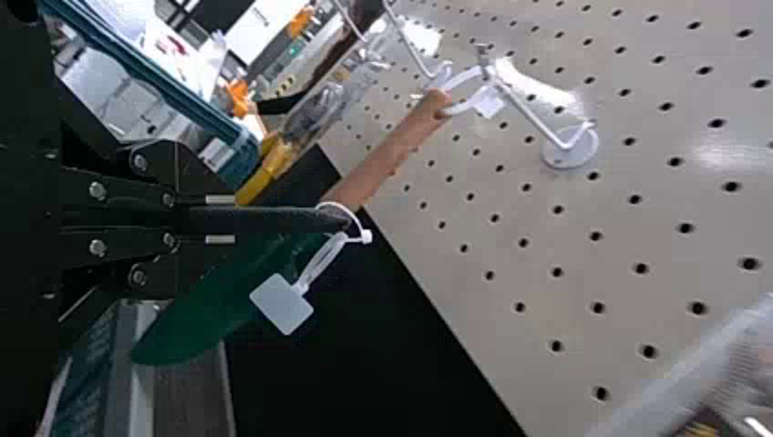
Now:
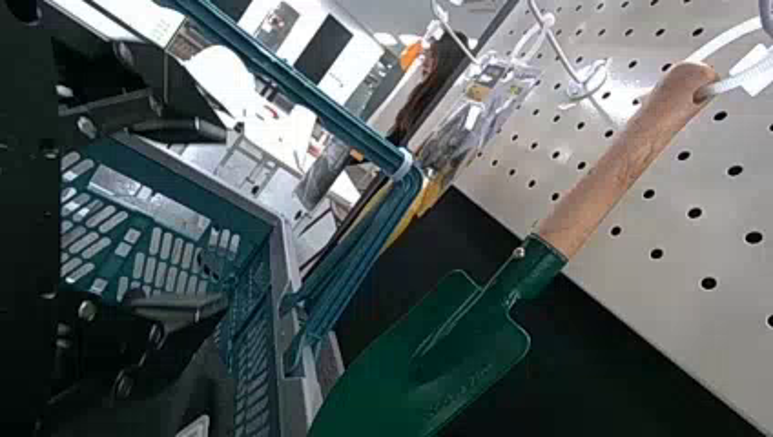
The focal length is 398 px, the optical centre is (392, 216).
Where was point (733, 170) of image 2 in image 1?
[499, 168]
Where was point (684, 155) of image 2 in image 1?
[477, 152]
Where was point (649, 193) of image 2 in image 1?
[450, 178]
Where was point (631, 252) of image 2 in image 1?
[428, 222]
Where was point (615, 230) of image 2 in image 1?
[422, 204]
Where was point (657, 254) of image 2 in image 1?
[443, 224]
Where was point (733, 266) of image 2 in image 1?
[479, 237]
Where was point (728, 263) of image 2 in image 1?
[477, 234]
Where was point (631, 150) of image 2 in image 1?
[392, 147]
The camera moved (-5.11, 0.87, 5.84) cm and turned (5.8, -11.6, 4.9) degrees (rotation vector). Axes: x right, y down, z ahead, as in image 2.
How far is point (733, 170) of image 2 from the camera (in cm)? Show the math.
Match in image 1: (499, 168)
Lens distortion: small
Without the rotation = (499, 168) rotated by (-5.8, 11.6, -4.9) degrees = (587, 193)
Parallax in x = 587 - 733 = -146 px
Pixels from centre = 587 - 392 = 195 px
Depth = (focal length * move right - pixels from centre * move ahead) / parallax = (398 * (-5.11) - 195 * 5.84) / (-146) = (-2033.78 - 1138.8) / (-146) = -3172.58 / (-146) = 21.7 cm
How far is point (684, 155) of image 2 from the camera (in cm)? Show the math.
Match in image 1: (477, 152)
Lens distortion: small
Without the rotation = (477, 152) rotated by (-5.8, 11.6, -4.9) degrees = (560, 179)
Parallax in x = 560 - 684 = -124 px
Pixels from centre = 560 - 392 = 168 px
Depth = (focal length * move right - pixels from centre * move ahead) / parallax = (398 * (-5.11) - 168 * 5.84) / (-124) = (-2033.78 - 981.12) / (-124) = -3014.9 / (-124) = 24.3 cm
